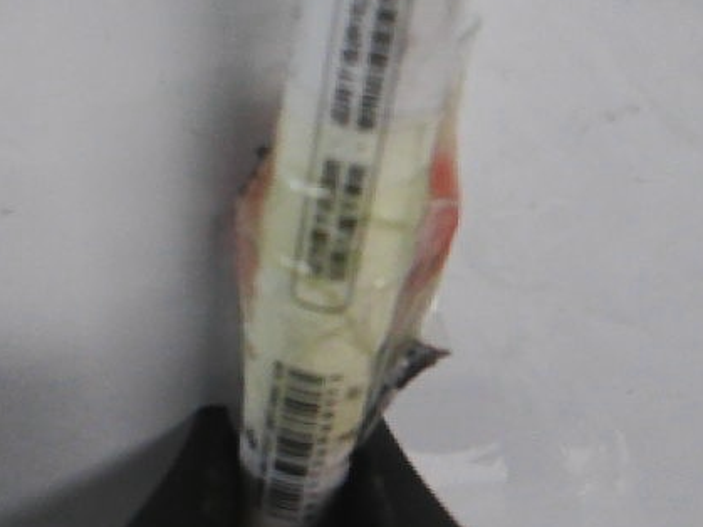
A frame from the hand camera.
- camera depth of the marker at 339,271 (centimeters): 7
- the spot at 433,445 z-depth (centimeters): 13
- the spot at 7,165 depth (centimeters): 9
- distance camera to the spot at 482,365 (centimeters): 12
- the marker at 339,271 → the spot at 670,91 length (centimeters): 6
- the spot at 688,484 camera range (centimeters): 14
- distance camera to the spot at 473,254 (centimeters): 11
